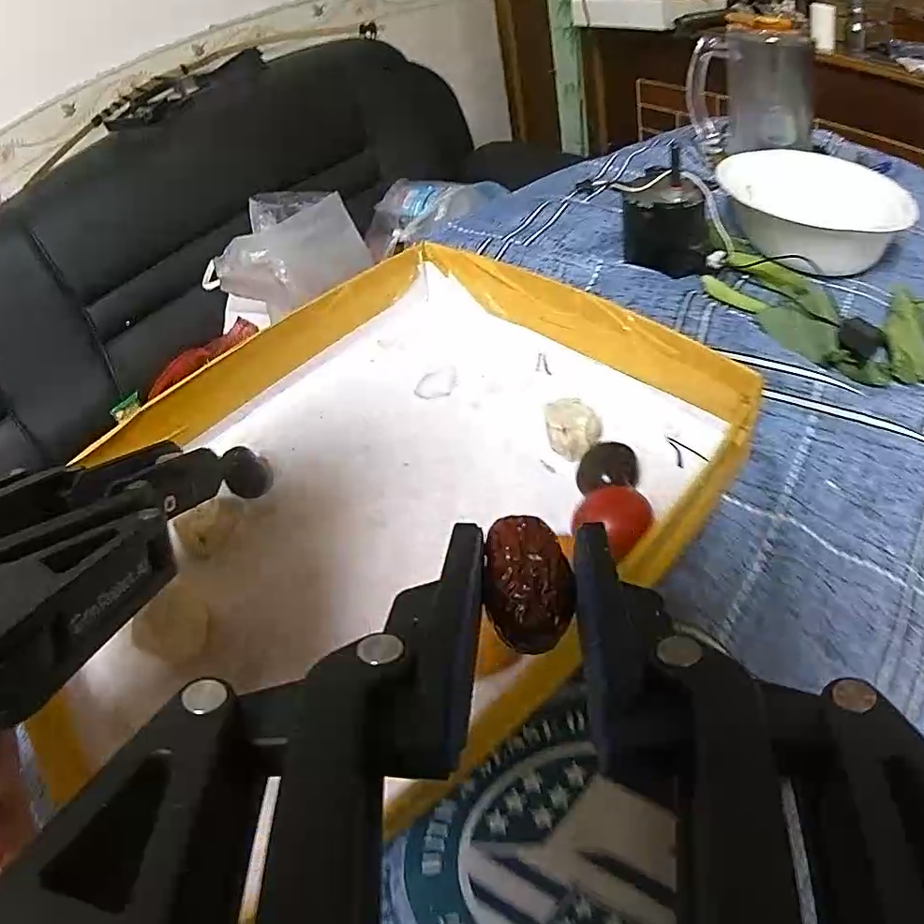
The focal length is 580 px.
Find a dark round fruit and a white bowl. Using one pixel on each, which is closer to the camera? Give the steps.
Dark round fruit: at (611, 461), depth ≈ 23.4 cm
White bowl: at (824, 233), depth ≈ 31.4 cm
Comparison: 23.4 < 31.4
Closer: dark round fruit
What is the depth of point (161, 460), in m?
0.179
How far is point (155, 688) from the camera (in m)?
0.184
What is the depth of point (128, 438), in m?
0.249
